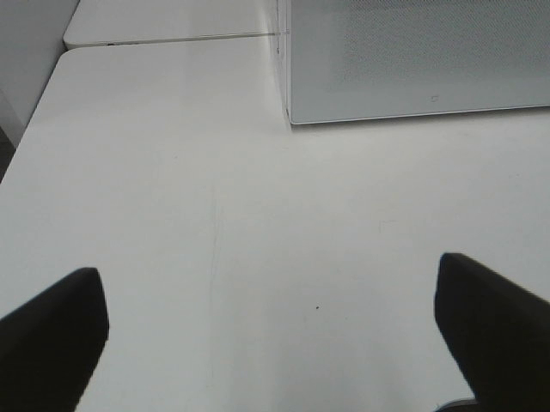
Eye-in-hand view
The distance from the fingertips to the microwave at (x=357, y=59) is 392mm.
